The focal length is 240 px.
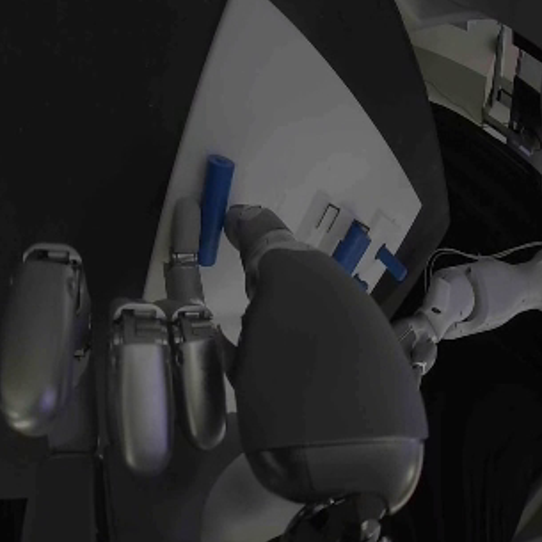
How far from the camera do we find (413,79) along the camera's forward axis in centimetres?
19.5

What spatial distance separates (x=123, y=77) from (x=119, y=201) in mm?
49

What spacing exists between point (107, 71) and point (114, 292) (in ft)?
0.33

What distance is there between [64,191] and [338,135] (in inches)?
7.02

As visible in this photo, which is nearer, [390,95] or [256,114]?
[256,114]

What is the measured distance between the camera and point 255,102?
0.385 feet

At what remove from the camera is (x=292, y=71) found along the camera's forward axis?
0.12m

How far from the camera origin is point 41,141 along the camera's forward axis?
0.07m

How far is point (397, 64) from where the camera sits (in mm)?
171

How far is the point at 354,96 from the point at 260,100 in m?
0.09

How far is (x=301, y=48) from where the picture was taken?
11.7 cm

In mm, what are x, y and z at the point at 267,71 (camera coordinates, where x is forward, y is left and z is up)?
(113, -1, 85)

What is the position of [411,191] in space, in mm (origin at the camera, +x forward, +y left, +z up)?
(312, -203, 90)

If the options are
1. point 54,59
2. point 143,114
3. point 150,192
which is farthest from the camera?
point 150,192

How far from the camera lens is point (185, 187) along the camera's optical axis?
0.388 ft

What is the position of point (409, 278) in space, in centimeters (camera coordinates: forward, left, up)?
(61.6, -38.5, -1.4)

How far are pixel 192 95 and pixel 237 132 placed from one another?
0.03 m

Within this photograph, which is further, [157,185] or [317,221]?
[317,221]

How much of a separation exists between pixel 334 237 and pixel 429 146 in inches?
8.61

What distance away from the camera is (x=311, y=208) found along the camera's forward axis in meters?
0.19

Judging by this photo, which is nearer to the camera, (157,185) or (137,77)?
(137,77)

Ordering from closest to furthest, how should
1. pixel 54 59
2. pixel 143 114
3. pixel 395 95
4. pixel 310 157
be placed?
pixel 54 59
pixel 143 114
pixel 310 157
pixel 395 95

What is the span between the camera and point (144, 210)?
113 millimetres
